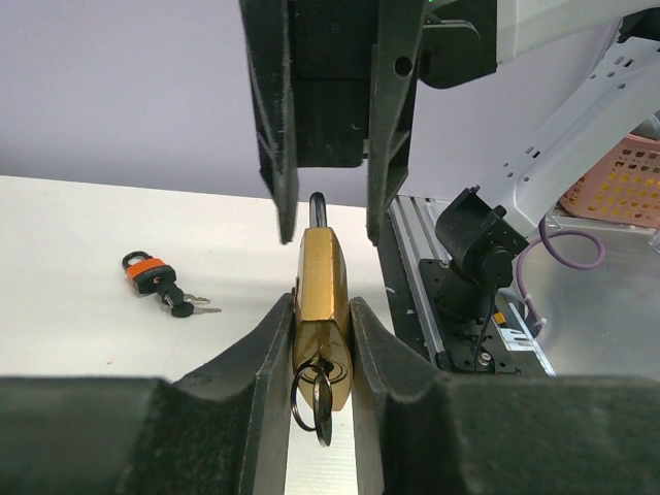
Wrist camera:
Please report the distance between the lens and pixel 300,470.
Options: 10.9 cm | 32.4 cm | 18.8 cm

32.4 cm

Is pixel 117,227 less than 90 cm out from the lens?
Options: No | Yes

Yes

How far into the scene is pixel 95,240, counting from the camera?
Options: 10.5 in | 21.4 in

21.4 in

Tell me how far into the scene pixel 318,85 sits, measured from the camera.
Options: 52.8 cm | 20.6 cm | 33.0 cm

20.6 cm

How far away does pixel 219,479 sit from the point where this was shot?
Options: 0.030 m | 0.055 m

0.055 m

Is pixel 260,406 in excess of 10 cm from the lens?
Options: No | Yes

No

